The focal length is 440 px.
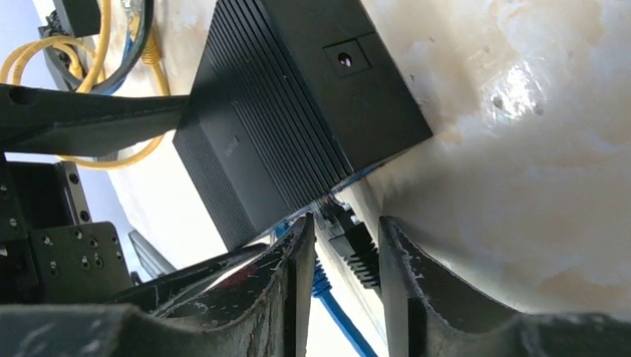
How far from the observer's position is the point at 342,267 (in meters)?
0.190

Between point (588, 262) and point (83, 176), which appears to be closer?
point (588, 262)

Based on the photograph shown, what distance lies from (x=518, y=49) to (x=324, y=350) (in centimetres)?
20.7

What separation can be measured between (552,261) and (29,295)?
19.7 cm

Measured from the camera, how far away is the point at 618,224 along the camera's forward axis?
8.2 centimetres

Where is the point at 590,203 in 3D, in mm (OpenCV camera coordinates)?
(58, 5, 85)

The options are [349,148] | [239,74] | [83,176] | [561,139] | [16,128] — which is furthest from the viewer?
[83,176]

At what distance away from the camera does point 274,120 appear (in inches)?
5.09

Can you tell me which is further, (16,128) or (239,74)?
(16,128)

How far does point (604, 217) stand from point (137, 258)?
0.869 metres

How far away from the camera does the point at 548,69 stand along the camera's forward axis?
0.269 ft

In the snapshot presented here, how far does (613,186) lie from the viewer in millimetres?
80

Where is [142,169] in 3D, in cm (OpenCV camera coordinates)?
(-18.5, -1.0, 48.9)

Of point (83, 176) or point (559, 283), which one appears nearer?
point (559, 283)

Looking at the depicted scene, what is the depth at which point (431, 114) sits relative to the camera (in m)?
0.113

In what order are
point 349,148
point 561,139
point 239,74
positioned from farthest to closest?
point 239,74 → point 349,148 → point 561,139

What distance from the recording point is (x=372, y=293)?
177 millimetres

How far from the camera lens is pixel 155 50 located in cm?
27.4

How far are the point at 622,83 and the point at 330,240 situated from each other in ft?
0.337

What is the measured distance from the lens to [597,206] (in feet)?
0.277

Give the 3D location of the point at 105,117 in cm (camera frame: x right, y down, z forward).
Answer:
(-8.8, -2.6, 19.2)

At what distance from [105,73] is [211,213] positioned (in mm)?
256

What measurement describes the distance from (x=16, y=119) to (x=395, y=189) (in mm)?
145
